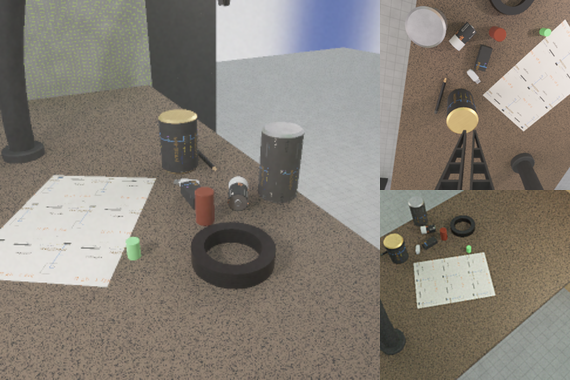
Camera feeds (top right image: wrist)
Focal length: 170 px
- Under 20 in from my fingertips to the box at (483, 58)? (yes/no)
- yes
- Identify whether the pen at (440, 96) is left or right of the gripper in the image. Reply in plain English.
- In this image, the pen at (440, 96) sits on the gripper's left.
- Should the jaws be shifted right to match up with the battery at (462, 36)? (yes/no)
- no
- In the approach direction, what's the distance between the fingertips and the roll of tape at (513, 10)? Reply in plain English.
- In the pointing direction, the distance still to close between the jaws and the roll of tape at (513, 10) is 30.2 cm.
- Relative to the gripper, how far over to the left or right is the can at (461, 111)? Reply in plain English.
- Measured sideways from the fingers, the position of the can at (461, 111) is 3.2 cm to the left.
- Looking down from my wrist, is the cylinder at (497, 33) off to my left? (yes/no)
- no
